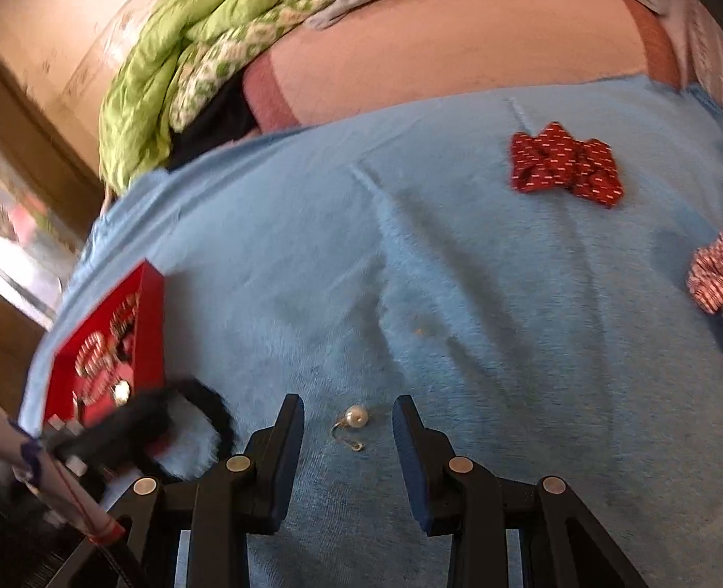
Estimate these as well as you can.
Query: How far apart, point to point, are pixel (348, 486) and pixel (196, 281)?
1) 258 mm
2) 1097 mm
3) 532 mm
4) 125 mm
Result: 1)
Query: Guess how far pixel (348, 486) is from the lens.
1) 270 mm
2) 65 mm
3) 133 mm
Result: 3)
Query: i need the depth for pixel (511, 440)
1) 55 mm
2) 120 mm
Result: 2)
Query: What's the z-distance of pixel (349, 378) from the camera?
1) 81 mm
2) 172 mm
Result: 2)
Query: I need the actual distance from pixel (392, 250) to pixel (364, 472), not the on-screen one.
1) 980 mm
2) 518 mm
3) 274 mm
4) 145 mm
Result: 4)
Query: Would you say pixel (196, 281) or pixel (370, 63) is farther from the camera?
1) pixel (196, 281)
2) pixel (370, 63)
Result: 2)
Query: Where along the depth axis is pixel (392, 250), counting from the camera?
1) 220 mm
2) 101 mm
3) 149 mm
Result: 1)
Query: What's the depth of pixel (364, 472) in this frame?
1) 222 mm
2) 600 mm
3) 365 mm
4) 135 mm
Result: 4)
